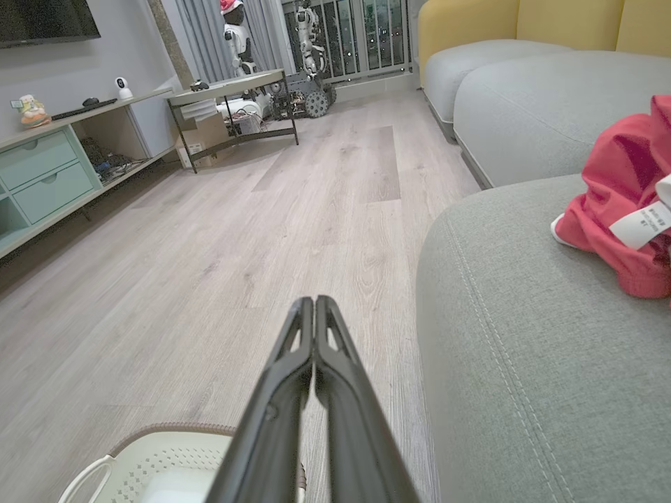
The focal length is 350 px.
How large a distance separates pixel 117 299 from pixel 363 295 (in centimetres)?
83.1

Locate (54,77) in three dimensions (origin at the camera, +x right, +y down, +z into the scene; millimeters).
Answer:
(-1601, -995, 1861)

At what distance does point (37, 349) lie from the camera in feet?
3.166

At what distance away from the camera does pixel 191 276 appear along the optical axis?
45.58 inches

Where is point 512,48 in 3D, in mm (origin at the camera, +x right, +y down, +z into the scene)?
(896, -1028, 1815)

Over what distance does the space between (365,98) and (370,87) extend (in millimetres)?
182

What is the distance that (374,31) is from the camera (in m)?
3.564

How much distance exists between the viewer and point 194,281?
1129 millimetres

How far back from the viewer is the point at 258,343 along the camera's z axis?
0.825 m

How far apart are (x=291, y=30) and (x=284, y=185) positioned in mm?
2596

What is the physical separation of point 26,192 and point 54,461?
4.027 feet

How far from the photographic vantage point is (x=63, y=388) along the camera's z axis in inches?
31.93

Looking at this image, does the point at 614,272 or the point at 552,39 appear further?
the point at 552,39

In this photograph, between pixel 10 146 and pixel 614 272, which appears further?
pixel 10 146

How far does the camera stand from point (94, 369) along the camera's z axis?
0.848 meters

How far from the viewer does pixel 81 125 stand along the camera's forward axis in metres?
2.039

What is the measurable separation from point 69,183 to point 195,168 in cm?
90.4

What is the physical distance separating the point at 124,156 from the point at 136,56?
0.991 meters

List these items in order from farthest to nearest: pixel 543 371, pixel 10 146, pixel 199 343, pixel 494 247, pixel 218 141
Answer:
pixel 218 141 > pixel 10 146 > pixel 199 343 > pixel 494 247 > pixel 543 371

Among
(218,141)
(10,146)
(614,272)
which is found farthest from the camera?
(218,141)

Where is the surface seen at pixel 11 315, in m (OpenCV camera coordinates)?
(-1.173, 0.233, 1.173)

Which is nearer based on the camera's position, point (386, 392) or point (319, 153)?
point (386, 392)

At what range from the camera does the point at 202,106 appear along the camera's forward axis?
7.384ft
